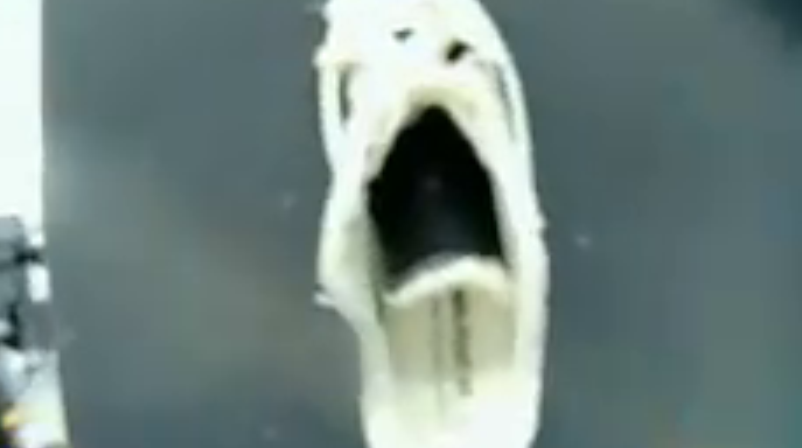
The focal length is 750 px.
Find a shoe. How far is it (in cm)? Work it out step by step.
Location: (432, 243)
Edge pixels: (319, 248), (543, 244)
Apparent size = sqrt((543 - 319)^2 + (248 - 244)^2) = 224 px
Physical size: about 8.9 cm
Depth = focal length * physical size / apparent size = 750 * 8.9 / 224 = 29.8 cm
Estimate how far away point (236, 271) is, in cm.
37.1
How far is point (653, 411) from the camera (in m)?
0.356
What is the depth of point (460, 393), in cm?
32.2
